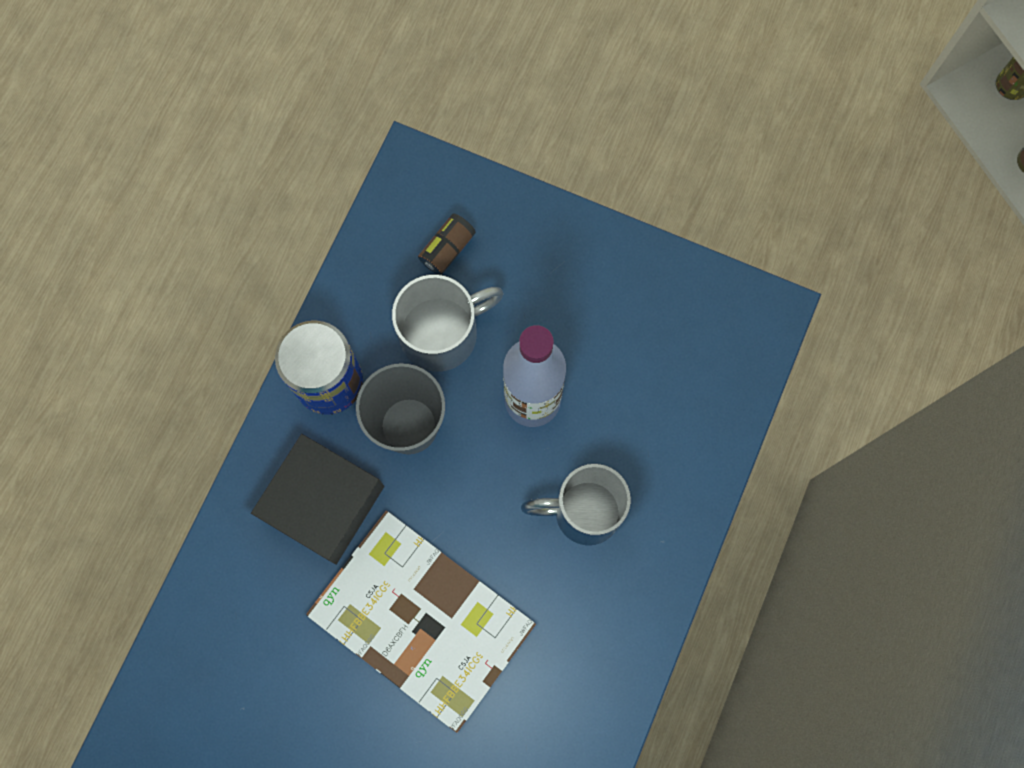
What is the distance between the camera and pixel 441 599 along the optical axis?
1.190 metres

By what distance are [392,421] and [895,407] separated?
1.207 meters

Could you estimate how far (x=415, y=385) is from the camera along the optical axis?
121.1cm

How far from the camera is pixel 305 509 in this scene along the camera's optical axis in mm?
1179

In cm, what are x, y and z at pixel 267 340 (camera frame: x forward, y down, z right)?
(216.4, -8.0, -45.0)

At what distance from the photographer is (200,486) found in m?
2.102

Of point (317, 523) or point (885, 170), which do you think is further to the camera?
point (885, 170)

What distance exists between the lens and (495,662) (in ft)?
3.857

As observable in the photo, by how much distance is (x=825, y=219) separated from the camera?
221.6 cm

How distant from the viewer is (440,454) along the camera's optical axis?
48.97 inches

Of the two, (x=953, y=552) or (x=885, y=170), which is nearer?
(x=953, y=552)

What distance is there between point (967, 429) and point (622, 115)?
3.824 feet

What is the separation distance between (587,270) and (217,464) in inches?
41.64

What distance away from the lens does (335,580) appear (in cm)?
119.5

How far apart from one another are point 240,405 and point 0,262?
0.539 m

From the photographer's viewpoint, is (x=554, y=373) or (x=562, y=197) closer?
(x=554, y=373)

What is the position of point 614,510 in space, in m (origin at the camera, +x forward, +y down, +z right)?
(1.226, 0.132, 0.107)
